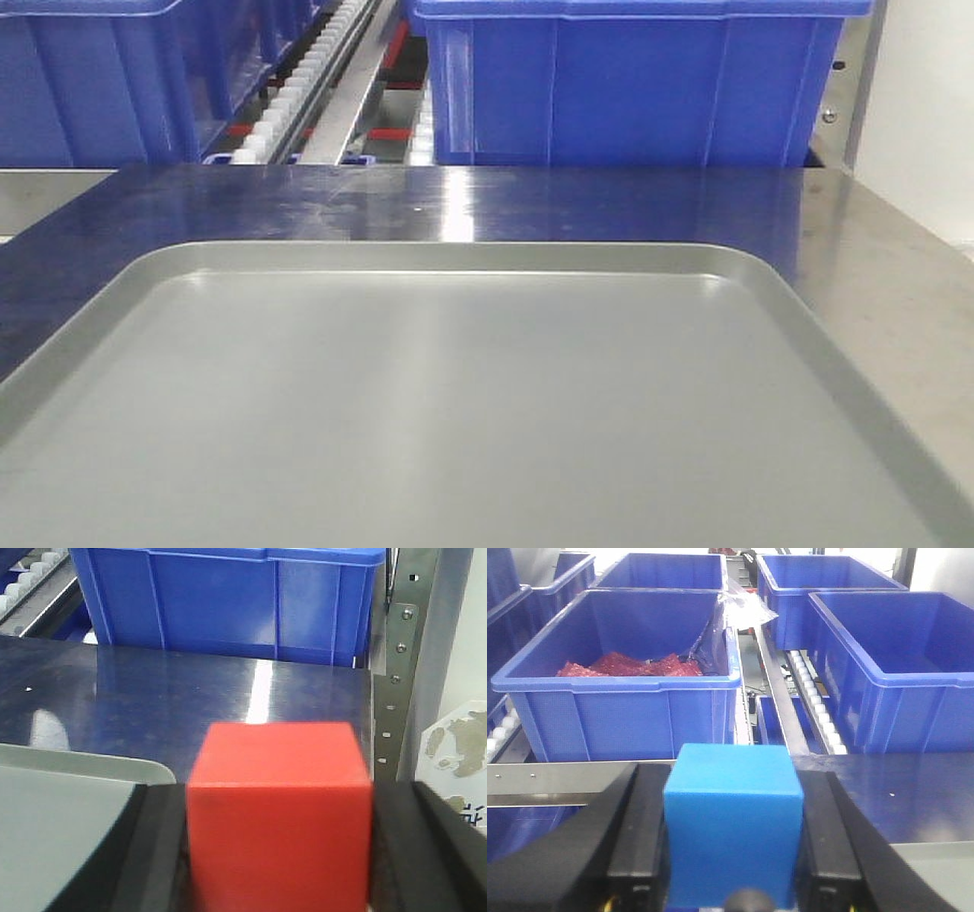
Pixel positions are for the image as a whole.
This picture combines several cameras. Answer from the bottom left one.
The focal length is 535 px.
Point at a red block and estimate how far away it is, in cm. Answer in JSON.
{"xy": [278, 811], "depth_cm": 9.5}
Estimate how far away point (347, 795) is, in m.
0.095
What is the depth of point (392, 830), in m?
0.095
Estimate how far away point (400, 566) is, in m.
0.658
